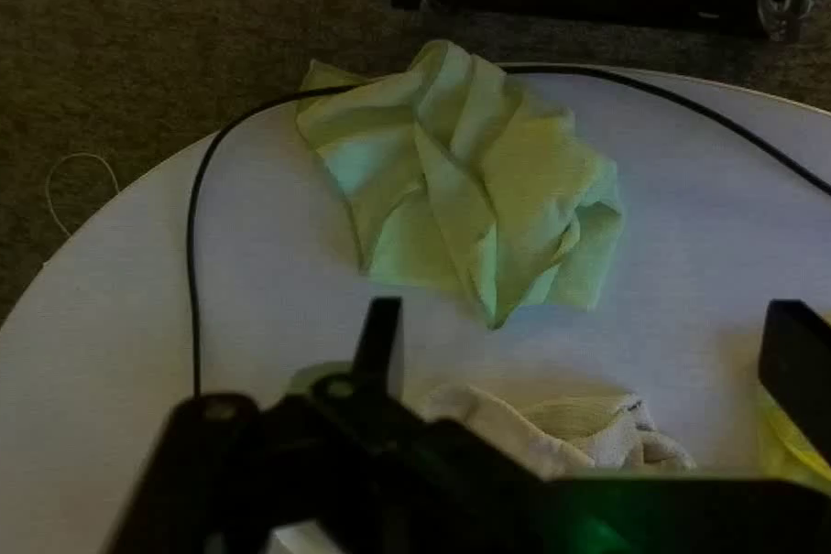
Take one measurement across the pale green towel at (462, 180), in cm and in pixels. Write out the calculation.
Real size ~ 28.3 cm
Opposite edges: (298, 115), (615, 242)
Size in the image = sqrt((615 - 298)**2 + (242 - 115)**2) = 341 px
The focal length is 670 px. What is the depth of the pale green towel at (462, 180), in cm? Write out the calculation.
Distance = focal length * real size / size in the image = 670 * 28.3 / 341 = 55.6 cm
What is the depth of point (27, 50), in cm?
147.1
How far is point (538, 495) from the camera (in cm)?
8.4
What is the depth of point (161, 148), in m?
1.436
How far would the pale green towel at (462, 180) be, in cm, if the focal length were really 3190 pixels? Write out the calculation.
Distance = focal length * real size / size in the image = 3190 * 28.3 / 341 = 264.7 cm
